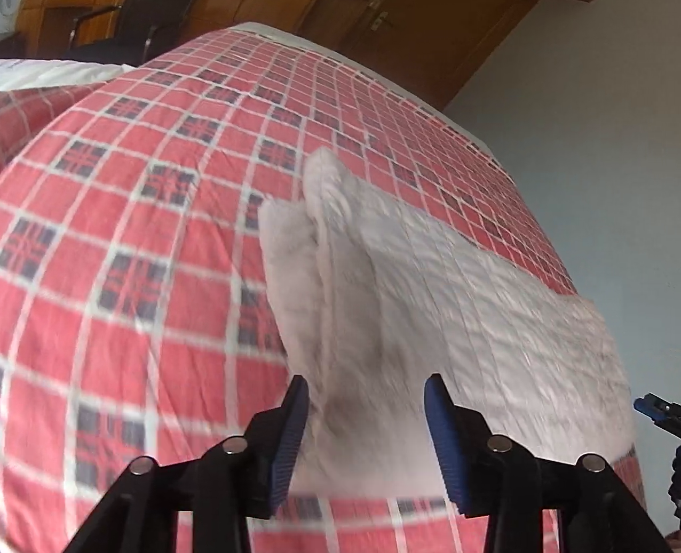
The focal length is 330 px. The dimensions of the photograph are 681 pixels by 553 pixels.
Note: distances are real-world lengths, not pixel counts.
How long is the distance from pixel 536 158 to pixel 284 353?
1.793 metres

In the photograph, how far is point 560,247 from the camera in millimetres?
1213

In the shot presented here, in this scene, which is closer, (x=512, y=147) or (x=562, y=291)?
(x=562, y=291)

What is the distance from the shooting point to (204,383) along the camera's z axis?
0.167m

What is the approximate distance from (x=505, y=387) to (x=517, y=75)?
2.342 m

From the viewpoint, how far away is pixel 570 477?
0.056 m

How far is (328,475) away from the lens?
0.159 meters

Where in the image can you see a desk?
(66, 10)

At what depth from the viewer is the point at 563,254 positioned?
1.190m

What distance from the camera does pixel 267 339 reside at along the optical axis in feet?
0.669

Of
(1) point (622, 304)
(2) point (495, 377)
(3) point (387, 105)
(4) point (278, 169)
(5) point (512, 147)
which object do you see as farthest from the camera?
(5) point (512, 147)

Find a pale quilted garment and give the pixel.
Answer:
[451, 319]

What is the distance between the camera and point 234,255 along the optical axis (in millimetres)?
232

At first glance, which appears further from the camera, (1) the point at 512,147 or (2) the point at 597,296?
(1) the point at 512,147

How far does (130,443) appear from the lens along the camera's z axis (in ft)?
0.412

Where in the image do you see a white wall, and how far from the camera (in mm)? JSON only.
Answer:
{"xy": [633, 174], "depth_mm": 897}

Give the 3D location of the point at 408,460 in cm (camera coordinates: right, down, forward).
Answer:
(4.2, 11.8, 18.3)

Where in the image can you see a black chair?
(151, 5)

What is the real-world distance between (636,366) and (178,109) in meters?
1.374

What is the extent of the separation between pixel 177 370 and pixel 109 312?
0.187 feet

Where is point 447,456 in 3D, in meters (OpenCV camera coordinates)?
(0.030, 0.051, 0.079)

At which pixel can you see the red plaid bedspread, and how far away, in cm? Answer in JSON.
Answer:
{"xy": [98, 254], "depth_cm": 17.6}
